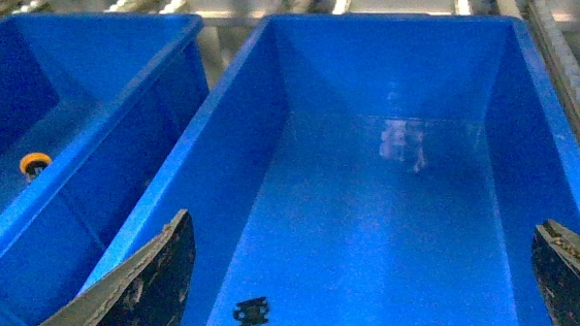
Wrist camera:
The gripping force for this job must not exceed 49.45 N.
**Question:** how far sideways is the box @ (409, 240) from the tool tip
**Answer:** right by 9.1 cm

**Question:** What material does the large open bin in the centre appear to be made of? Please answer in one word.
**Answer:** Plastic

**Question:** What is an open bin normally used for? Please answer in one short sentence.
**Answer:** It is normally used for holding and storing items.

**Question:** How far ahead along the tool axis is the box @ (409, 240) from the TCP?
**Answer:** roughly 29.4 cm

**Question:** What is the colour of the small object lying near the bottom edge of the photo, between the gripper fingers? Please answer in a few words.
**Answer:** Black

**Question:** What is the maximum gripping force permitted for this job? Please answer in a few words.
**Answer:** 49.45 N

